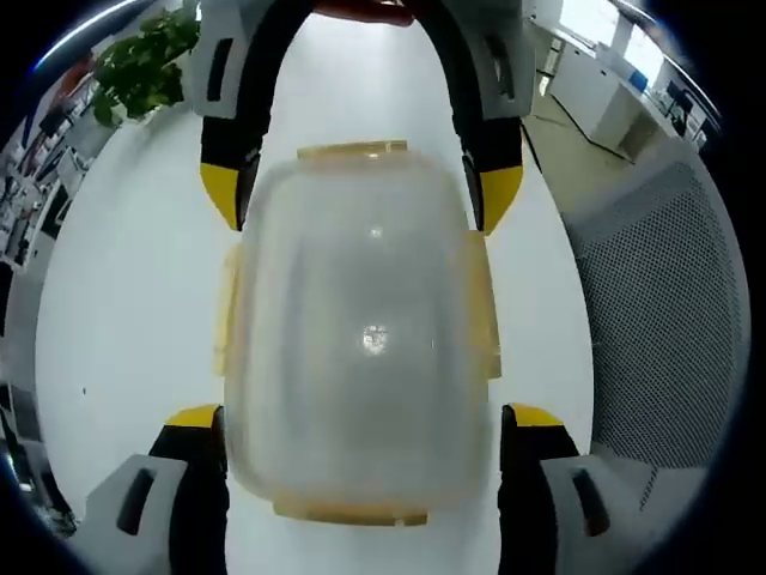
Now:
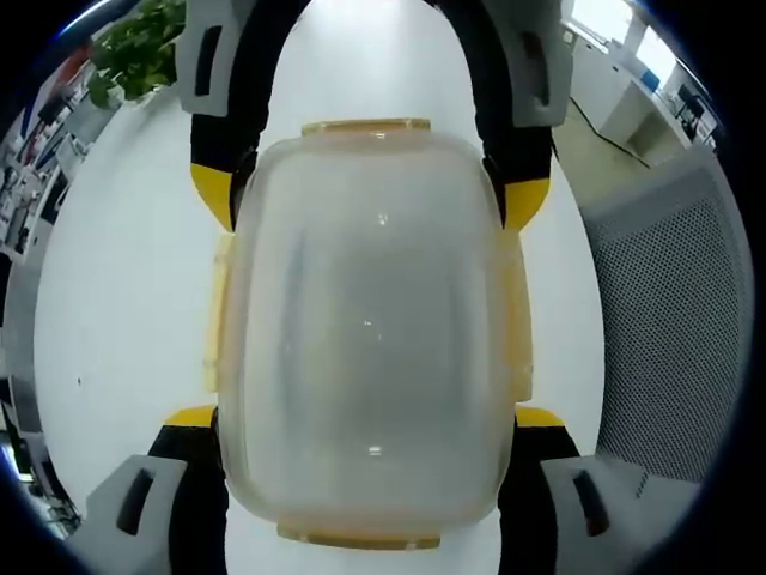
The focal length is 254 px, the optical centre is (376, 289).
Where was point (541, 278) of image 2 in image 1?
[524, 282]
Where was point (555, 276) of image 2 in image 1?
[538, 280]
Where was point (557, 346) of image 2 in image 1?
[542, 346]
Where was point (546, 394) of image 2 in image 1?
[537, 391]
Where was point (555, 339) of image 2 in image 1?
[541, 339]
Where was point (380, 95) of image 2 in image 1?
[370, 117]
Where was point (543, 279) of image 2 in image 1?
[526, 283]
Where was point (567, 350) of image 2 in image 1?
[554, 349]
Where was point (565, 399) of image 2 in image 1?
[554, 396]
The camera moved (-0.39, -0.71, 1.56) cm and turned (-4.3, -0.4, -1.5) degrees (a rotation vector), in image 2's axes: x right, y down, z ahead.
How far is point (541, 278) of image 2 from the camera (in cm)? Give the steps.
Same point in image 1: (524, 282)
Lens distortion: too large to triangulate
Depth by eye ≈ 15.9 cm
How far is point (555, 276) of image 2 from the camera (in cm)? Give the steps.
Same point in image 1: (538, 280)
Lens distortion: too large to triangulate
Depth by eye ≈ 15.9 cm
